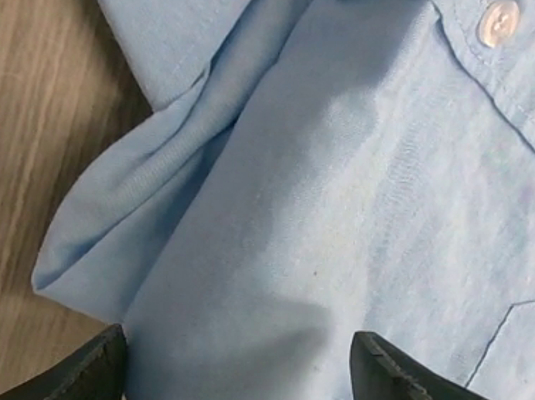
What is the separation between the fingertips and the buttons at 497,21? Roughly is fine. about 0.11 meters
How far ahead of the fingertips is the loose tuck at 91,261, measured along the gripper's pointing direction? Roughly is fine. about 0.02 meters
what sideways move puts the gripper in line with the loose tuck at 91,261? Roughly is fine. left by 0.04 meters
